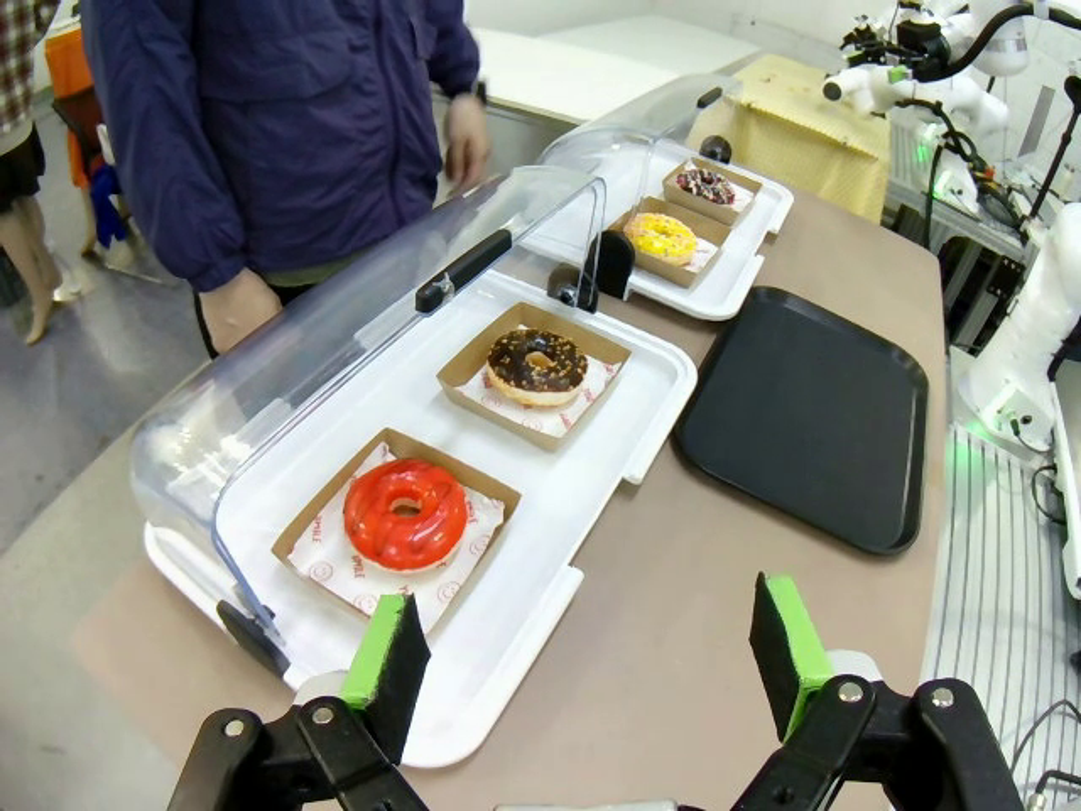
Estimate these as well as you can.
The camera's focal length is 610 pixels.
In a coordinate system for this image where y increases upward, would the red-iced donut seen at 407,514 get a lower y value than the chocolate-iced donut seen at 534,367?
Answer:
yes
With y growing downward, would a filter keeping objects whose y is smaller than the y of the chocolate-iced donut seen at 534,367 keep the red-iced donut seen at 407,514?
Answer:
no
